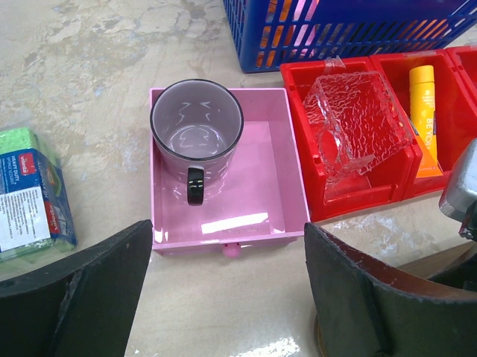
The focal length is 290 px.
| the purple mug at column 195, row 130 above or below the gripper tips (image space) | Above |
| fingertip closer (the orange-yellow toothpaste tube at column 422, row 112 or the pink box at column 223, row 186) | The pink box |
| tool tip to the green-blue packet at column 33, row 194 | 20.9 cm |
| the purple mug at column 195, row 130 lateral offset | Left 4.8 cm |
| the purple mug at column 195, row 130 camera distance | 35.1 cm |
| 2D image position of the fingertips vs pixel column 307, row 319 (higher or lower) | Higher |
